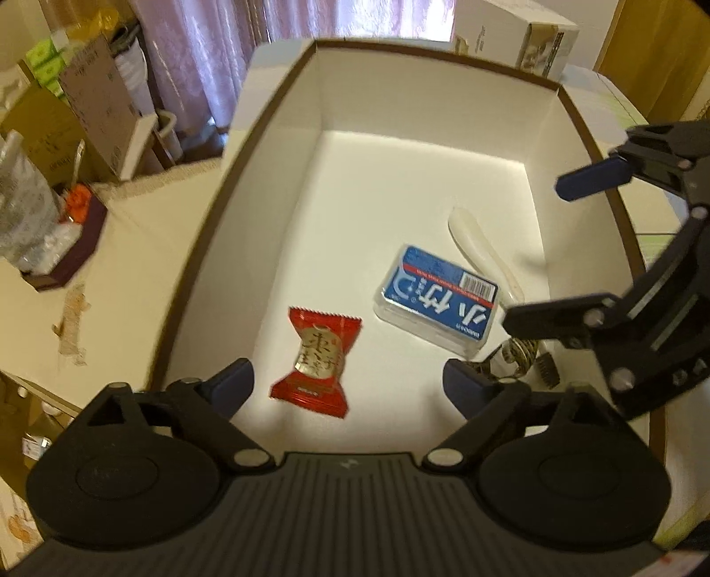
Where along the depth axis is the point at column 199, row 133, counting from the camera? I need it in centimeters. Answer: 146.6
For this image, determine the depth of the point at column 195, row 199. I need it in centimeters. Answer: 66.5
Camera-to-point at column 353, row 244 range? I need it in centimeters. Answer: 28.2
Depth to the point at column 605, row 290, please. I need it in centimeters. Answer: 17.4
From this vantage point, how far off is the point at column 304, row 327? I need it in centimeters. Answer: 22.5
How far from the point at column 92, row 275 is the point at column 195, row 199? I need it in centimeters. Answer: 30.9
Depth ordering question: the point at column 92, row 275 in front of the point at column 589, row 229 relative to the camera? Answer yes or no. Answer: no
